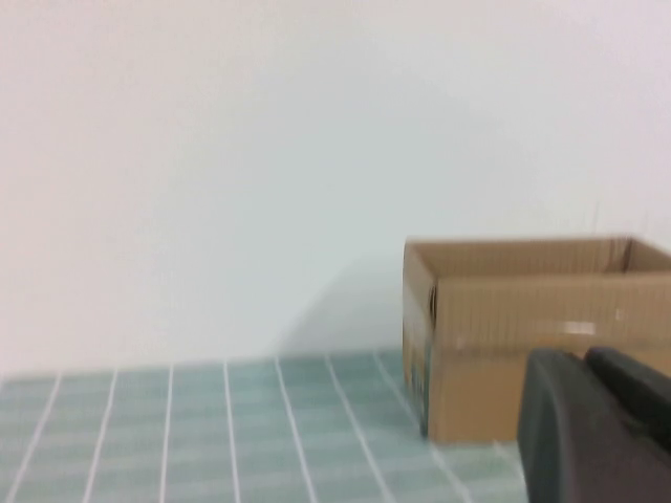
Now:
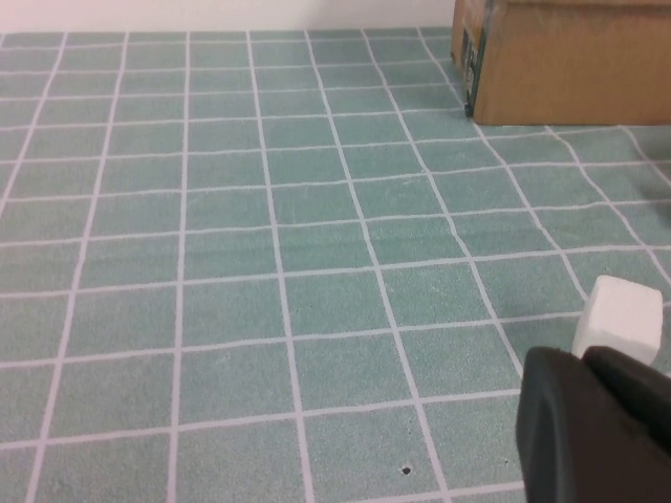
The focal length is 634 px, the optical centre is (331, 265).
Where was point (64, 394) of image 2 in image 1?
out of view
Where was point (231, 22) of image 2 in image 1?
[210, 355]
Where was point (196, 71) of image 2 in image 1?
[176, 406]
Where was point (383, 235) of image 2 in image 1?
out of view
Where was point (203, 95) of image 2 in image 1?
[182, 430]
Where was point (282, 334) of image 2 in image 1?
out of view
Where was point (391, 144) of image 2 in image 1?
[355, 470]
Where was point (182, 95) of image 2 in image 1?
[163, 432]
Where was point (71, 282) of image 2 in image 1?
out of view
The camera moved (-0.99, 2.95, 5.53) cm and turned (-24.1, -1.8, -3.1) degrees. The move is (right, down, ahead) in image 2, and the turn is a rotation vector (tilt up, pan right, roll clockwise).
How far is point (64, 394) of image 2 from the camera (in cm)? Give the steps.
In image 1: out of view, so can't triangulate
Estimated depth ≈ 26.2 cm
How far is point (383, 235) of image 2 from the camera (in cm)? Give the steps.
In image 1: out of view, so can't triangulate
Estimated depth ≈ 34.5 cm
